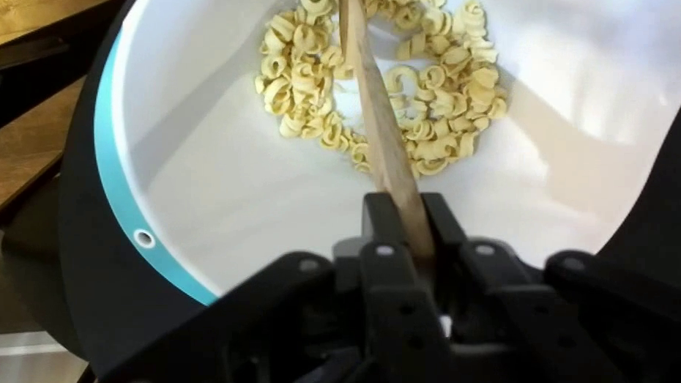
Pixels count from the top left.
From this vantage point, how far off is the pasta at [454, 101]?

374 mm.

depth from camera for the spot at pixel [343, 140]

419 mm.

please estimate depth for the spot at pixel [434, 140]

395 mm.

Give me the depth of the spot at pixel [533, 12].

324 mm.

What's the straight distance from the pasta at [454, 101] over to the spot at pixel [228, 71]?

156 mm.

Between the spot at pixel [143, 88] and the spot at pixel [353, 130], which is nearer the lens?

The spot at pixel [143, 88].

